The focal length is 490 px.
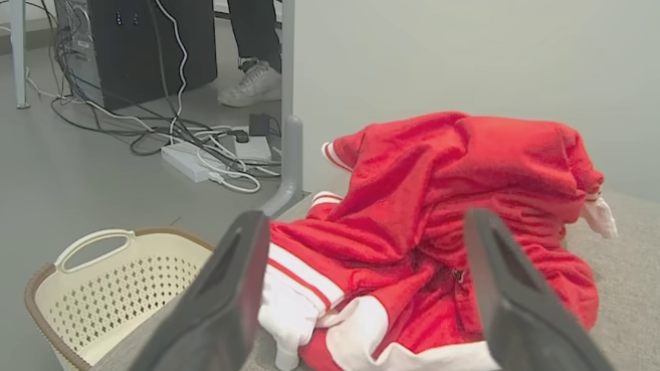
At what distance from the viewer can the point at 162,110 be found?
174.6cm

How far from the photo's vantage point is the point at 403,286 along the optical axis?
0.864 feet

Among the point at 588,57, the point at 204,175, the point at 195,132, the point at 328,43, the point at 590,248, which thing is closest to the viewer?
the point at 590,248

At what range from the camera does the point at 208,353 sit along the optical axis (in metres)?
0.08

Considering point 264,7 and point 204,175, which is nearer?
point 204,175

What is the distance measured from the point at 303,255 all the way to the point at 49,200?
1.14 meters

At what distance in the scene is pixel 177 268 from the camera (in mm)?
793

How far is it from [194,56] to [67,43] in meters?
0.44

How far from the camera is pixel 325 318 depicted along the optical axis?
0.26 metres

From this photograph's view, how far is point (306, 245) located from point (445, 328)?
0.302 ft

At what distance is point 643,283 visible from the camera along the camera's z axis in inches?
12.46

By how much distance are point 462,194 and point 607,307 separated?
0.418 feet

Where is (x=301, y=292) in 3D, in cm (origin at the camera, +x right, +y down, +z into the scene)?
(-1.4, 5.7, 26.6)

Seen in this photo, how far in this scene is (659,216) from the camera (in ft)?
1.37

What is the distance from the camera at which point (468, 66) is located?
0.77m

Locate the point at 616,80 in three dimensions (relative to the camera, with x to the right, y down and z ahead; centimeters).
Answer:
(41.3, -15.1, 67.2)

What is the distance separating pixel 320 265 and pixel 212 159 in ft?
3.78

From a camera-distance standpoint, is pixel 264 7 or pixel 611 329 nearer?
pixel 611 329

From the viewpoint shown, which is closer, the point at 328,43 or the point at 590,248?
the point at 590,248

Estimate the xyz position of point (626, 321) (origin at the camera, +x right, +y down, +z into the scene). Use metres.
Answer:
(0.182, 0.084, 0.283)

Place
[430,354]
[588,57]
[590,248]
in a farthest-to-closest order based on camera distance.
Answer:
[588,57], [590,248], [430,354]

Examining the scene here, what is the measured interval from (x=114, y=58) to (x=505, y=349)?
1735mm

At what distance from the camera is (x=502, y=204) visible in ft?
0.86
